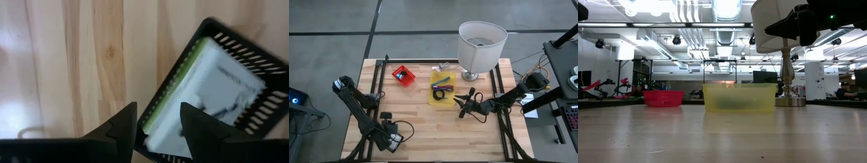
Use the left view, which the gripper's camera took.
<question>Need to know: does aligning with the white cards at x=212, y=90 require a leftward move of the jaws?</question>
<answer>No</answer>
<question>Determine if the end effector, advanced 4.6 centimeters along its pointing direction, would still be short of the white cards at x=212, y=90.</question>
<answer>Yes</answer>
